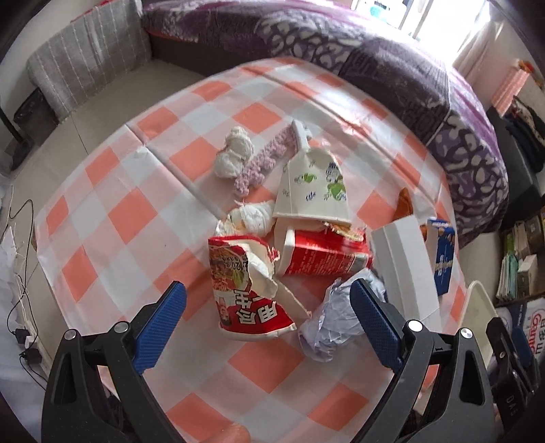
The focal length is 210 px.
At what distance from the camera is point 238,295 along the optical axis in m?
0.149

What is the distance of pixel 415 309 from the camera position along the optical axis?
6.04 inches

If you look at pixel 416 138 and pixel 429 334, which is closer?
pixel 429 334

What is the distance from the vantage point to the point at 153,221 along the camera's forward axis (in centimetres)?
21.5

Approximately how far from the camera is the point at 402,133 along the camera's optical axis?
0.323m

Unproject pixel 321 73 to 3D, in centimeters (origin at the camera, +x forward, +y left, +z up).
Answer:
(36.7, -11.9, 34.0)

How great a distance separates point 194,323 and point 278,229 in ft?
0.418

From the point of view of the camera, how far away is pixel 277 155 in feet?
0.843

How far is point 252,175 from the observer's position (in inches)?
9.17

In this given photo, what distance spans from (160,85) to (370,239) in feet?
3.308

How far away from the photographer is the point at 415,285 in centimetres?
16.1

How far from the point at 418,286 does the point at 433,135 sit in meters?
0.375

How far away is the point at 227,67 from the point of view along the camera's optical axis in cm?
58.7

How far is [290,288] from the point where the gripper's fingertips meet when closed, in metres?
0.083

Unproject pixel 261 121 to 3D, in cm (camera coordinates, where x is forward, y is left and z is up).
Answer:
(28.3, 1.0, 15.3)

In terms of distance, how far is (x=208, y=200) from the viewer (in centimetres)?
23.1

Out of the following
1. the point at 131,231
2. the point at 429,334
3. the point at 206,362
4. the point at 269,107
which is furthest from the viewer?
the point at 269,107

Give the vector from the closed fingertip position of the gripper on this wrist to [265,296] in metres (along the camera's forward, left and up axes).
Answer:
(0.019, 0.002, -0.018)

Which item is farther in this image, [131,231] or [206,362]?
[131,231]

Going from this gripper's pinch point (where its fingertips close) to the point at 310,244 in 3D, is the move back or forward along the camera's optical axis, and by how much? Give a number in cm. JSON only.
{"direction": "forward", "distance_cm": 5.3}

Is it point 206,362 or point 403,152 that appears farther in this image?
point 403,152

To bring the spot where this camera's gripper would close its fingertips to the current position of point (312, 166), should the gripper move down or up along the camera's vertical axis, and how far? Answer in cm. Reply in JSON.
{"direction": "up", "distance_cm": 9.6}

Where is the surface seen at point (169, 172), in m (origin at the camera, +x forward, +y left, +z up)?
(0.238, 0.124, 0.066)

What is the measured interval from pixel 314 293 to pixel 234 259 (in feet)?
0.347

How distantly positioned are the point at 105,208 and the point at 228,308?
0.207 meters

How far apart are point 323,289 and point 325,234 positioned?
0.060m

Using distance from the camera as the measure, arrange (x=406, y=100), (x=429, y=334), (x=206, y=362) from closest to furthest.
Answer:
(x=429, y=334) < (x=206, y=362) < (x=406, y=100)
